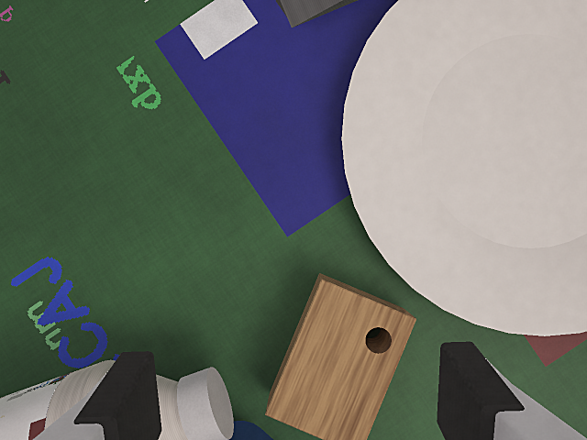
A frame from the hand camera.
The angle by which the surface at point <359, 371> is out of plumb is 90 degrees.
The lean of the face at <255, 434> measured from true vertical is 0 degrees.
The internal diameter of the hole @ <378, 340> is 0.011 metres.
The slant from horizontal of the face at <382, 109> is 11 degrees.
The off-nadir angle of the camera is 2 degrees.
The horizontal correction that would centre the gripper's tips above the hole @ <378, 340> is 0.035 metres.
